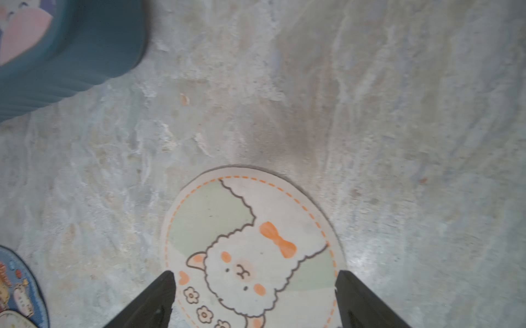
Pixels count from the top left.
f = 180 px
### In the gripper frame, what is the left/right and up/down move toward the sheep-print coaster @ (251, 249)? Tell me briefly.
Move the gripper 0.6cm left and 5.0cm down.

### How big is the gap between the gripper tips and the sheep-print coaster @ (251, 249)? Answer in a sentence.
From the end effector fingertips to the sheep-print coaster @ (251, 249) it is 7.8cm.

